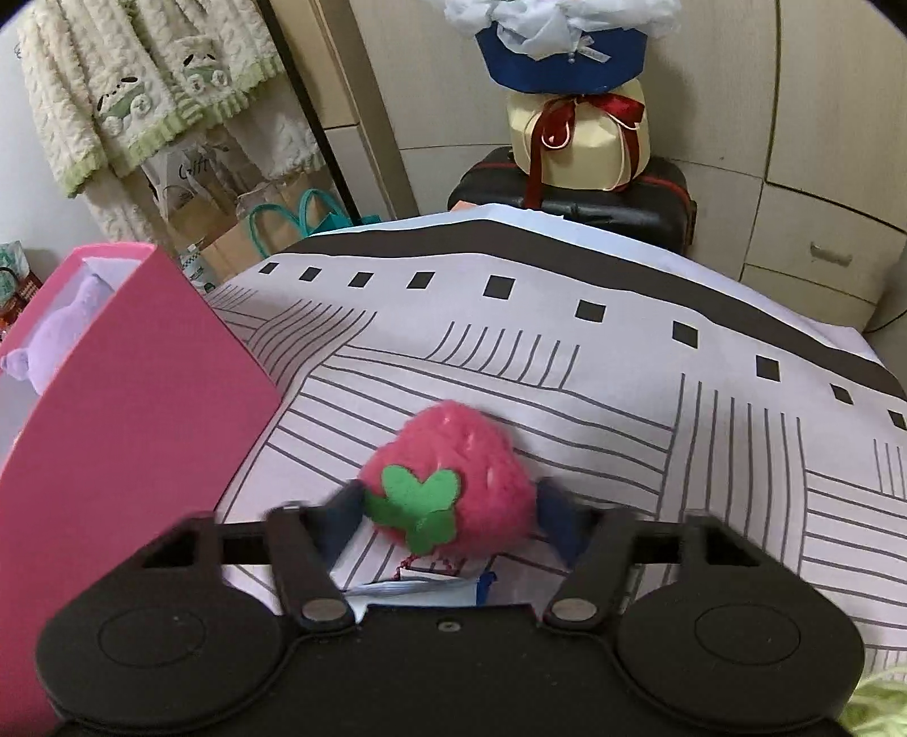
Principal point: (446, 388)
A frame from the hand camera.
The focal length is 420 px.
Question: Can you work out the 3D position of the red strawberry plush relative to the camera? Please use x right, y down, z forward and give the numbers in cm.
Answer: [0.1, 3.1, 13.4]

